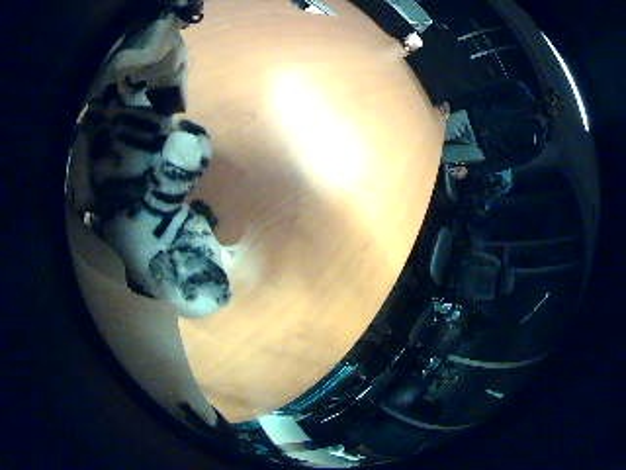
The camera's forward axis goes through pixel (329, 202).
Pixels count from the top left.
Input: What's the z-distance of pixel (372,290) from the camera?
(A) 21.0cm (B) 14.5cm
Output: A
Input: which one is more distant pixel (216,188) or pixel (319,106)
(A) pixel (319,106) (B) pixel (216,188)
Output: A
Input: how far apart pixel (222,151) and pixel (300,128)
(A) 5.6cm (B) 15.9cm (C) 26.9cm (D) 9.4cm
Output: D
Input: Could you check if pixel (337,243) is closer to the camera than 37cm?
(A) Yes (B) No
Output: A
